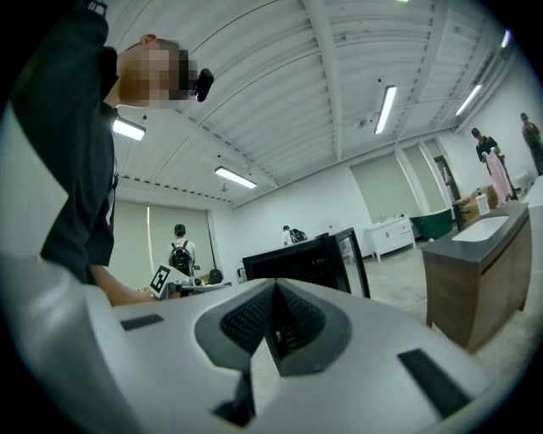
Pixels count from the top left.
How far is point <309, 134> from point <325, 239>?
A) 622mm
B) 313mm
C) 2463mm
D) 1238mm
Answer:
C
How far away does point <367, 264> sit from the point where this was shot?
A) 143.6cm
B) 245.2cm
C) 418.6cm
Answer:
B
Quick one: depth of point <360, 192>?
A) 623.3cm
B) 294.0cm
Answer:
B
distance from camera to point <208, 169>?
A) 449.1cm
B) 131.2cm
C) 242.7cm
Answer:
C
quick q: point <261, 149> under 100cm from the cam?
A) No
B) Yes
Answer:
A
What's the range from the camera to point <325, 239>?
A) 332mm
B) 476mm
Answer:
B
